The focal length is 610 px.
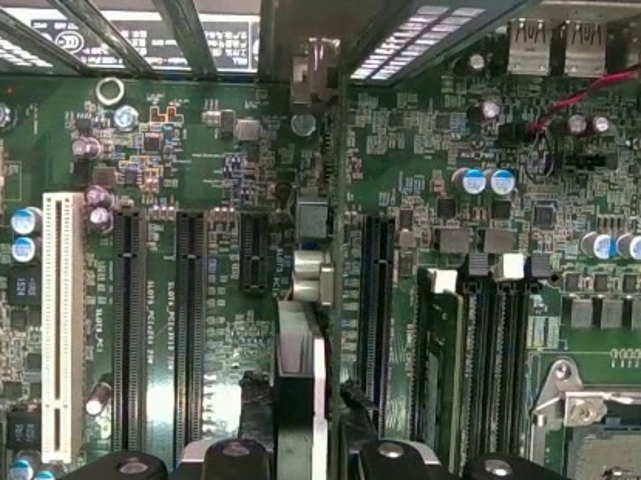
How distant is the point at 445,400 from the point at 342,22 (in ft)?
0.438

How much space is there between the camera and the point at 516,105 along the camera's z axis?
20.6cm

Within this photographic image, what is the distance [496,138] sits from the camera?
20.8cm

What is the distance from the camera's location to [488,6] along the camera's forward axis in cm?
10.7

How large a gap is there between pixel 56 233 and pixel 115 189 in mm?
24

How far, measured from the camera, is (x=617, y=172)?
21.5 cm

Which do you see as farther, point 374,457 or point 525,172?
point 525,172

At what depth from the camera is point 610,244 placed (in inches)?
8.28

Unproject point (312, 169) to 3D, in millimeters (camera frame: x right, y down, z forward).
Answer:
(-3, -24, 203)

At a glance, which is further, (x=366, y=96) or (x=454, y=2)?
(x=366, y=96)

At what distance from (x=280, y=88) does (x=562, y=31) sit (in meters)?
0.090

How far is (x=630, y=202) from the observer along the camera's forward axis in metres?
0.216

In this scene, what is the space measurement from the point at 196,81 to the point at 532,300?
0.136 meters

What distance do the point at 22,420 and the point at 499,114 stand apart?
0.618 ft

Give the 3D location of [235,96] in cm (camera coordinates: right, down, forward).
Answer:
(-2.8, -4.8, 19.8)

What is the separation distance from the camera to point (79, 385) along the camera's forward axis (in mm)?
196

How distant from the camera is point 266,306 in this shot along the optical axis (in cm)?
20.6

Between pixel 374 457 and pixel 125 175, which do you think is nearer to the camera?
pixel 374 457

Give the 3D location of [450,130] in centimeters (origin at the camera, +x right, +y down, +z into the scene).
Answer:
(4.3, -3.7, 20.7)

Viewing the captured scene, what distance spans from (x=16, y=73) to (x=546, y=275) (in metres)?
0.181

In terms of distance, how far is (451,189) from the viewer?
0.209m
